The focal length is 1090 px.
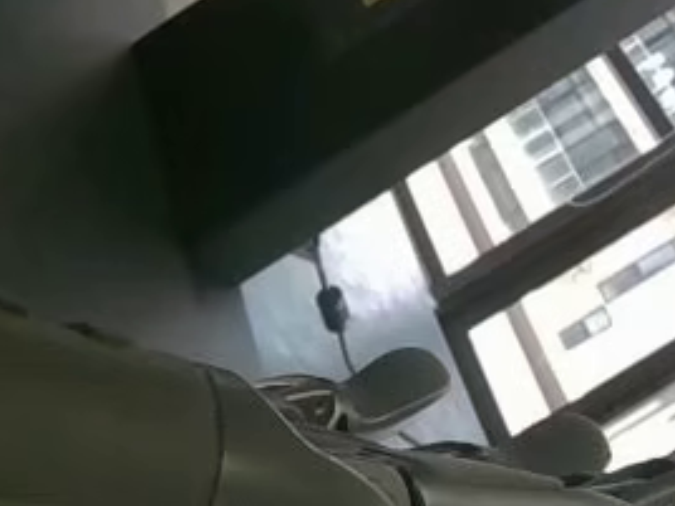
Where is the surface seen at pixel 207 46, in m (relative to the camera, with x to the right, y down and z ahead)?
(-0.060, -0.101, 0.544)

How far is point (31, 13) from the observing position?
0.501 meters

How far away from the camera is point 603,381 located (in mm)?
3395

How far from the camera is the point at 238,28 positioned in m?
0.537

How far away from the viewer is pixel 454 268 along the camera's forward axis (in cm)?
376.0

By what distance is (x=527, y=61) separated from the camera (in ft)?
1.475

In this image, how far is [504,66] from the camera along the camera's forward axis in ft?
1.479

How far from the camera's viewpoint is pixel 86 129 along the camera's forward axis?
1.570 feet

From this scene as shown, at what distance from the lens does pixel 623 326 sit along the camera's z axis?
341.7 cm

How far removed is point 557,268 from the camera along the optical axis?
3605mm
